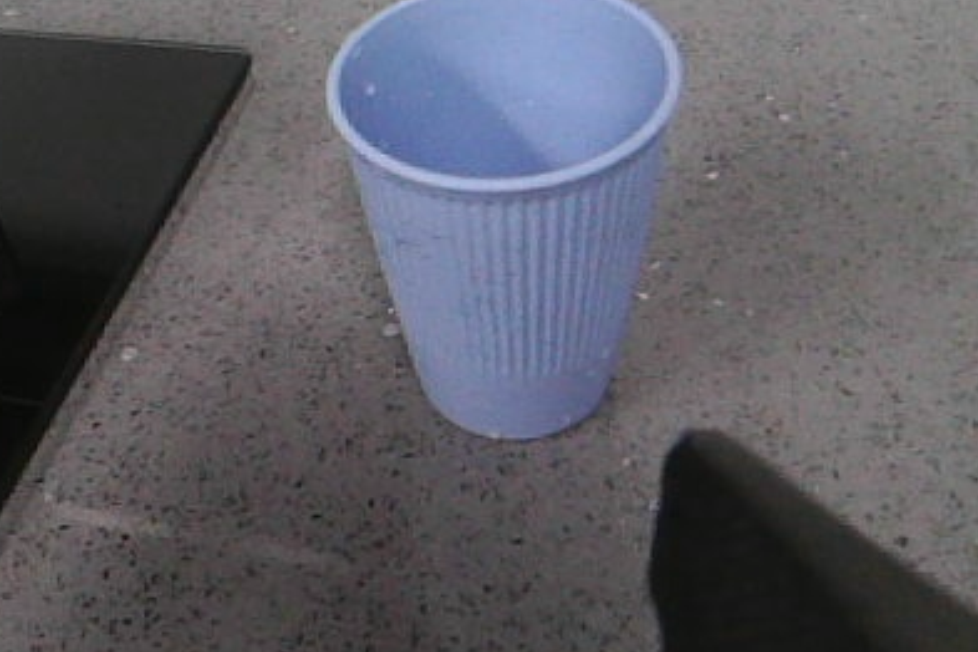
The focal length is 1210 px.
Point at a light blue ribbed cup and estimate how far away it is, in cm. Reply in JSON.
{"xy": [501, 108], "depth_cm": 33.3}
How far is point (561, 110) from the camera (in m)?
0.33
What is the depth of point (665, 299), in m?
0.37
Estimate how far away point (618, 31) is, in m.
0.30
